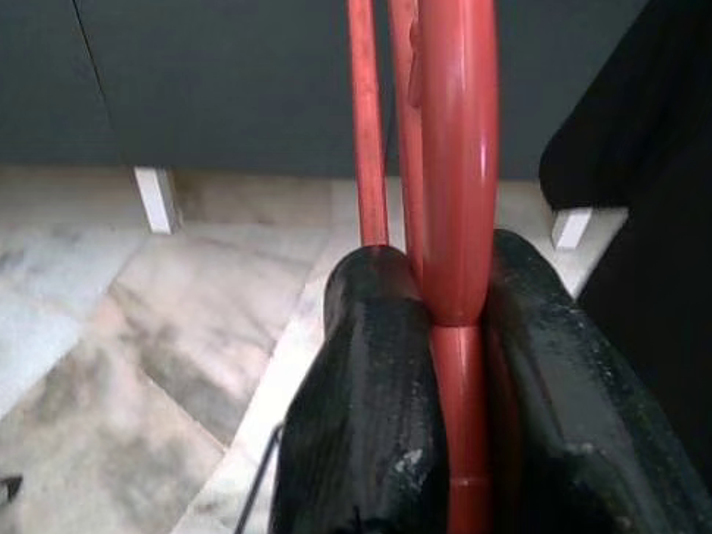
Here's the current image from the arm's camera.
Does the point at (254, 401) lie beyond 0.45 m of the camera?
Yes.
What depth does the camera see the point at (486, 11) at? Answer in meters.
0.066 m.
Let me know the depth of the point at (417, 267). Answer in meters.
0.076 m.
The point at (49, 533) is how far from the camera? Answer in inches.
29.7 in.
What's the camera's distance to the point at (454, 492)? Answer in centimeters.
6.9 cm.
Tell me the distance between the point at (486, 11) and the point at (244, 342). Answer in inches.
36.8 in.
